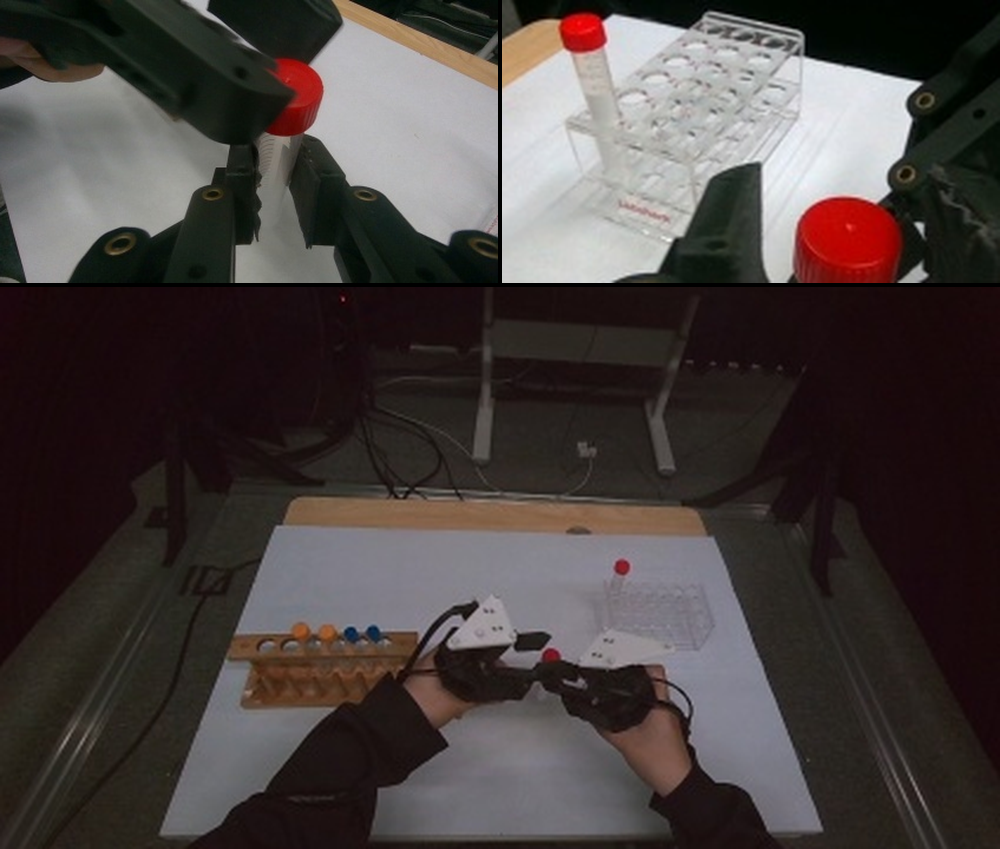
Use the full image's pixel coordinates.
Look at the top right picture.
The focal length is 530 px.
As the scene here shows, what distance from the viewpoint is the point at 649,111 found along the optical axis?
314mm

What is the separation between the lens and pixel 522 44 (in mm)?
565

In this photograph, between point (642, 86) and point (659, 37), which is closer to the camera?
point (642, 86)

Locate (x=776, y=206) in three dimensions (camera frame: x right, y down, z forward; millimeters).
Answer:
(17, 43, 346)

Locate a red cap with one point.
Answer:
(845, 249)

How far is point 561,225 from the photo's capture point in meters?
0.34

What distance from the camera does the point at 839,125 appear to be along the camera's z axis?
0.41 meters

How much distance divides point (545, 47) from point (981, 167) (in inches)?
19.94

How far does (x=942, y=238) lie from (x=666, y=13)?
4.092ft

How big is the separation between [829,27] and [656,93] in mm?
606

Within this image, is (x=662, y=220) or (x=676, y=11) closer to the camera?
(x=662, y=220)

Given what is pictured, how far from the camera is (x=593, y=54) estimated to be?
27.5cm

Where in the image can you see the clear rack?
[705,106]

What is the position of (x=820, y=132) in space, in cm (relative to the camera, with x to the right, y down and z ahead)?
(5.4, -0.6, 40.7)

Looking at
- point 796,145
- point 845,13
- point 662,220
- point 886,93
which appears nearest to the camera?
point 662,220

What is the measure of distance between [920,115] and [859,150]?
0.25 meters

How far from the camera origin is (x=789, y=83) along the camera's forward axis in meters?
0.41

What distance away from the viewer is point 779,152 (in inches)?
15.38

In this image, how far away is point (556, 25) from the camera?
598 millimetres
